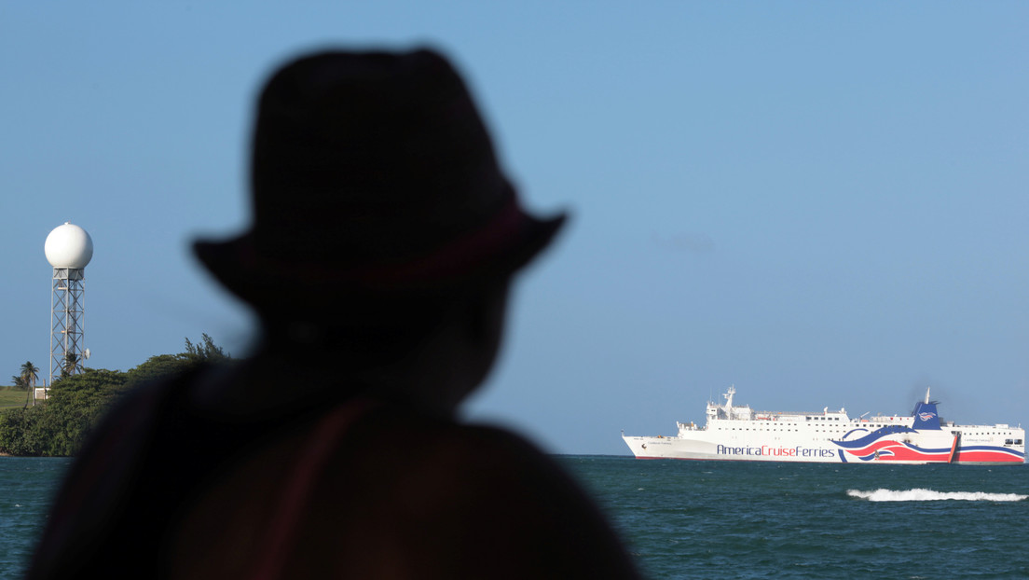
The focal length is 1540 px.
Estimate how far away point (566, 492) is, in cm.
99.7
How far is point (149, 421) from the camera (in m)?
1.12
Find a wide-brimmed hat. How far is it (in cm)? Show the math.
Location: (373, 186)
Edge pixels: (194, 244), (564, 216)
Size in the image = √((564 − 194)² + (244 − 216)²) = 371 px
Physical size ≈ 26.0 cm
Depth = focal length × physical size ÷ size in the image = 1540 × 26.0 ÷ 371 = 107.9 cm
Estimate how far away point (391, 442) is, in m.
0.99
